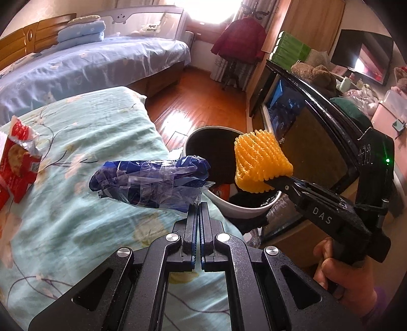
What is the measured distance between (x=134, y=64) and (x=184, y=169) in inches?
34.25

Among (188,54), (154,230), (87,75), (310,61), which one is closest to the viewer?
(154,230)

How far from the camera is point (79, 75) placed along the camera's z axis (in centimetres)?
39.3

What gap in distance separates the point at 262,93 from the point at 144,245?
3.998 feet

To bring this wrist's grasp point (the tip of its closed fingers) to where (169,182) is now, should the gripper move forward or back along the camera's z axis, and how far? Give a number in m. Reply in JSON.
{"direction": "back", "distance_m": 0.019}

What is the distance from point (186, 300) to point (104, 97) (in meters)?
0.379

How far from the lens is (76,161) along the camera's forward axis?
16.6 cm

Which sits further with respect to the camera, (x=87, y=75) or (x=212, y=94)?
(x=212, y=94)

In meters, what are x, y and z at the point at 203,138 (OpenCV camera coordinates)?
(0.015, -0.060, 0.323)

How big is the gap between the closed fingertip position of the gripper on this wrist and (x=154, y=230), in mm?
50

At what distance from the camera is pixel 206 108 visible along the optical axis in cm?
139.3

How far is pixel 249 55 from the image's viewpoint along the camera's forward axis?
148.6 cm

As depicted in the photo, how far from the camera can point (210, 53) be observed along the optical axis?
1959mm

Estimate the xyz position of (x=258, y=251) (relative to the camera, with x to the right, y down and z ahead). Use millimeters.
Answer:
(34, 46, 71)

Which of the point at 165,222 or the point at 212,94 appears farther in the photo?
the point at 212,94

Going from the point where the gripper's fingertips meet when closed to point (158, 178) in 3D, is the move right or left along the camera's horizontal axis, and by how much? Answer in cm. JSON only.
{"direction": "left", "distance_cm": 2.7}

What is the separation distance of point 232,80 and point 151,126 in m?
2.266

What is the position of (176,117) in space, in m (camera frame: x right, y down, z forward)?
(-0.152, -0.385, 1.162)

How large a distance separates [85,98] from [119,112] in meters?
0.121

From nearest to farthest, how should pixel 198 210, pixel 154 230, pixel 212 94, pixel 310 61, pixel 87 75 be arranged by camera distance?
pixel 198 210
pixel 154 230
pixel 87 75
pixel 310 61
pixel 212 94

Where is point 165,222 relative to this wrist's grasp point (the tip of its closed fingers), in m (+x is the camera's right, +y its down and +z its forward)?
(-0.030, 0.020, 0.021)

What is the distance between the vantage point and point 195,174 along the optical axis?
115mm

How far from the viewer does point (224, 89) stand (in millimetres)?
1904

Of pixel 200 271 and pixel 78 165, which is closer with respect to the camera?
pixel 200 271

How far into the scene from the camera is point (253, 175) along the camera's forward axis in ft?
0.503

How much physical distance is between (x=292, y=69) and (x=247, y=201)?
3.272ft

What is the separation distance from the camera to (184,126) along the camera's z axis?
3.664ft
